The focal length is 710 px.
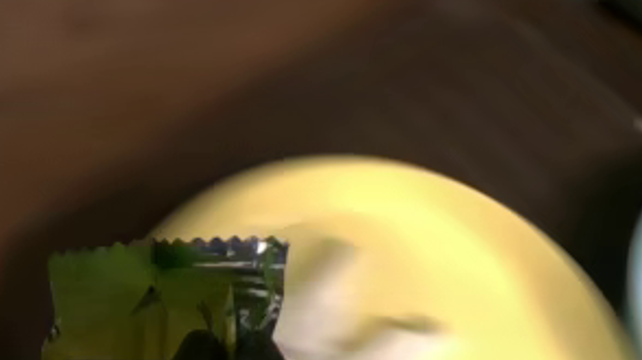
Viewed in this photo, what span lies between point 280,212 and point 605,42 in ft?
0.558

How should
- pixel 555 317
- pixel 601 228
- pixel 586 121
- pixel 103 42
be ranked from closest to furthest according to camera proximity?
pixel 555 317
pixel 601 228
pixel 586 121
pixel 103 42

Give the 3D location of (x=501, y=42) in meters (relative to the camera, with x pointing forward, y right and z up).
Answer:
(0.343, 0.083, 0.065)

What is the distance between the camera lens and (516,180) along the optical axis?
31.1cm

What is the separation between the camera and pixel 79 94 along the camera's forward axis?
33.5 cm

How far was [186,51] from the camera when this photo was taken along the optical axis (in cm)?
34.7

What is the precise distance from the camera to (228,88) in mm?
327

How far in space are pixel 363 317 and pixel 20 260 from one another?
0.476 feet

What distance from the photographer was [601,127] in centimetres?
32.1

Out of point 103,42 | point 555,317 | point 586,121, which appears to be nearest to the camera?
point 555,317

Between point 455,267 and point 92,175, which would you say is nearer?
point 455,267

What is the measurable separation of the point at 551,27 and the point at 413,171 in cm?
11.5

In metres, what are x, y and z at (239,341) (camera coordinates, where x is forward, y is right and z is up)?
(0.089, -0.010, -0.020)

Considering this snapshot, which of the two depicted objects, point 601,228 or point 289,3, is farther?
point 289,3

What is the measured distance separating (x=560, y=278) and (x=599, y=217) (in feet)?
0.153

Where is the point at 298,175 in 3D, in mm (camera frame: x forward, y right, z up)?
(288, -10, 2)

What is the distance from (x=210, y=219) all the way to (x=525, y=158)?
13.6 cm

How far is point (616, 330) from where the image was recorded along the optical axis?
0.265 meters

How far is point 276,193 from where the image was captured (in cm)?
28.8

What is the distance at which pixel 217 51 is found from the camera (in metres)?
0.346

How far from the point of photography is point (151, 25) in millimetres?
355

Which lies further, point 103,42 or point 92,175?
point 103,42

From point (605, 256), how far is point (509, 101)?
0.077 meters
